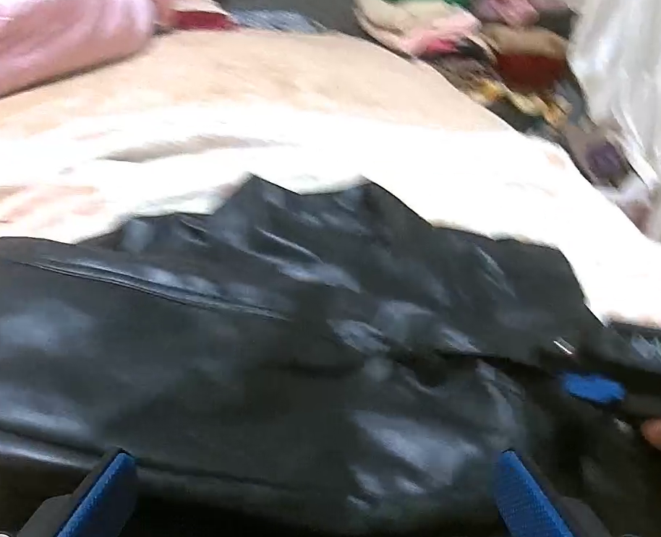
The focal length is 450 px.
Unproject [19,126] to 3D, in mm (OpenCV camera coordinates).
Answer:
(-457, -232, 525)

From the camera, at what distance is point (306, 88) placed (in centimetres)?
83.9

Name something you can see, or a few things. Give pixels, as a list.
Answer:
- black jacket [240, 335]

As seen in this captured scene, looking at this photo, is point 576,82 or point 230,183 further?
point 576,82

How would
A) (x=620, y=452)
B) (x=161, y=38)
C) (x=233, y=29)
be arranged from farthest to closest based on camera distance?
(x=233, y=29) > (x=161, y=38) > (x=620, y=452)

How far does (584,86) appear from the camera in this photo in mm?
1605

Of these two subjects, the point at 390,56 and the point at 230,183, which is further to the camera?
the point at 390,56

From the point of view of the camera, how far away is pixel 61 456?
0.423 feet

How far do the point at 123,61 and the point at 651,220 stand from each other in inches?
73.06

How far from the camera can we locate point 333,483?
173mm

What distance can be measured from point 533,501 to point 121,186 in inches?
16.07

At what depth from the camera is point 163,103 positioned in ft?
2.126

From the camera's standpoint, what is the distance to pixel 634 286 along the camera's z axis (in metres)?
0.456

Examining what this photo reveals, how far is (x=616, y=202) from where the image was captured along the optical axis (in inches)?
54.34

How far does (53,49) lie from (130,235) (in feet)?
2.297

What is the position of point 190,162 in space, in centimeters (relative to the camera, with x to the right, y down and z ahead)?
(-14.7, -11.6, 45.0)

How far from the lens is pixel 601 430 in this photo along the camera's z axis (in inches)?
9.51

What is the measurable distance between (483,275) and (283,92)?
1.958 ft
